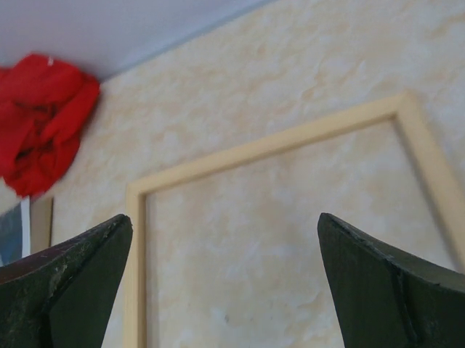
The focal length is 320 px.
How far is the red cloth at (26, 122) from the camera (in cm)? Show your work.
Physical span ≈ 20.4 cm
Opposite edges: (0, 176), (58, 60)
Apparent span = √((58 - 0)² + (176 - 60)²) = 130 px
Distance = focal length · physical span / apparent span = 320 · 20.4 / 130 = 50.2 cm
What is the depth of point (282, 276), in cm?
30.0
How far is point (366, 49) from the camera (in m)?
0.356
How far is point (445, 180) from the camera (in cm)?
27.5
